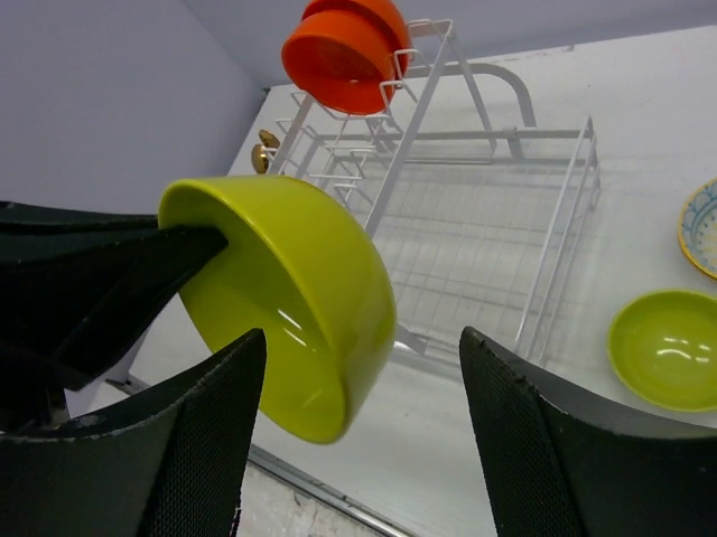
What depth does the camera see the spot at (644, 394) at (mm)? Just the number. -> 390
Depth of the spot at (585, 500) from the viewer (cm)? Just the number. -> 6.4
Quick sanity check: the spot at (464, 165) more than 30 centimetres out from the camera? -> yes
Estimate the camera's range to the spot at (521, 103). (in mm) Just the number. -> 541
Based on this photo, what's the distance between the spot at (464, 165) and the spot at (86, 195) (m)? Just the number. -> 0.661
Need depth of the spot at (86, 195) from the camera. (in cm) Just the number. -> 78.3
